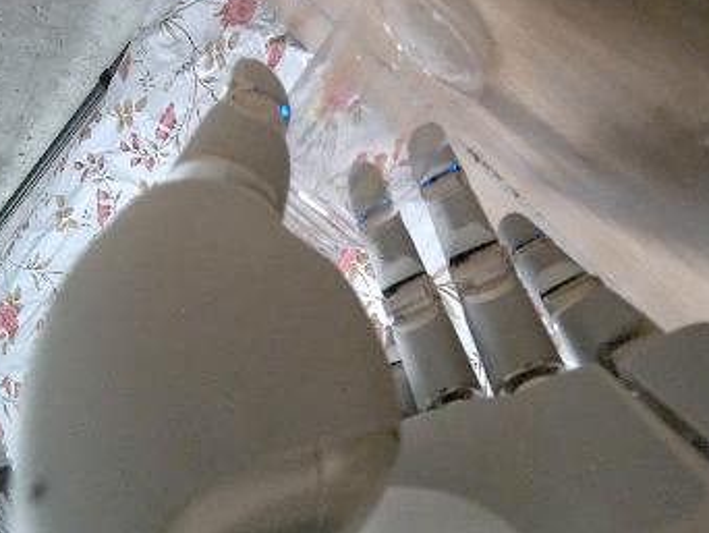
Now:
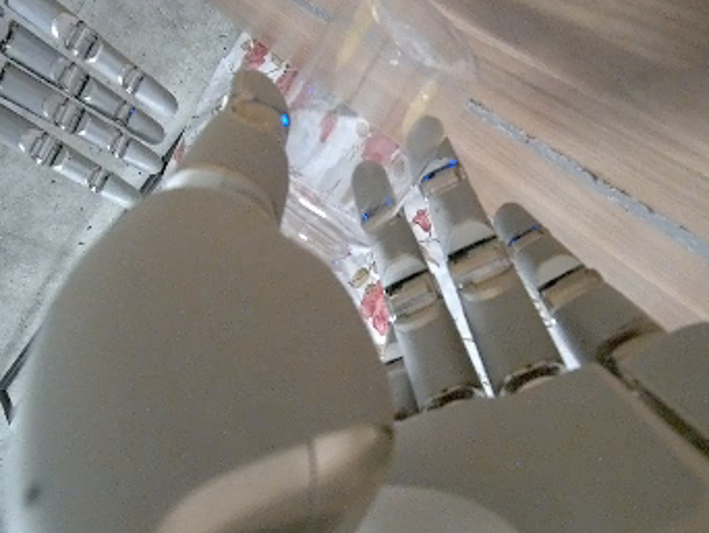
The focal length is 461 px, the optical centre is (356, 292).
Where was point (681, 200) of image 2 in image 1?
[530, 194]
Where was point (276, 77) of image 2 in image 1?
out of view
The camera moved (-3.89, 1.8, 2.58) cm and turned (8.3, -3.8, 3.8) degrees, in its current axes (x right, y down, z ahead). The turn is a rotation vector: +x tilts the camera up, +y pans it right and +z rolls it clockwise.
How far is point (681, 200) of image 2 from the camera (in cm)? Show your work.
Same point in image 1: (530, 194)
Lens distortion: small, but non-square pixels can throw off triangulation
Estimated depth ~ 18.9 cm
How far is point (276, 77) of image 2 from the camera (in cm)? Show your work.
Same point in image 1: out of view, so can't triangulate
Estimated depth ~ 71.7 cm
